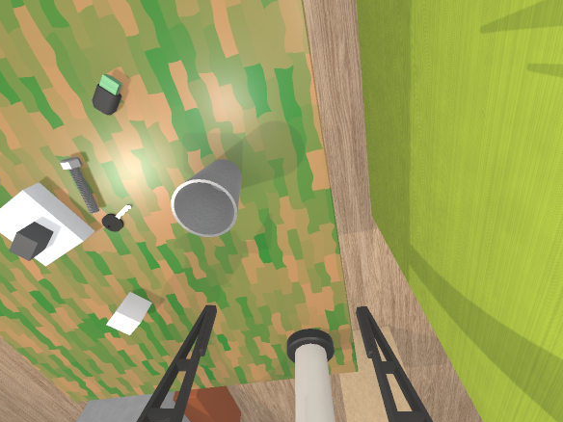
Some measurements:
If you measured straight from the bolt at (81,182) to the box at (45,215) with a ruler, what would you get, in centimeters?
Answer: 6.9 centimeters
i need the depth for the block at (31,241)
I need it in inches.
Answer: 13.6 inches
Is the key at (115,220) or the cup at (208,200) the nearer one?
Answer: the cup
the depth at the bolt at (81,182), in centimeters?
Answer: 34.7 centimeters
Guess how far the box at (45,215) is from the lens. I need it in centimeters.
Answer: 35.6 centimeters
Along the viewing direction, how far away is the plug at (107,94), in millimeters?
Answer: 290 millimeters
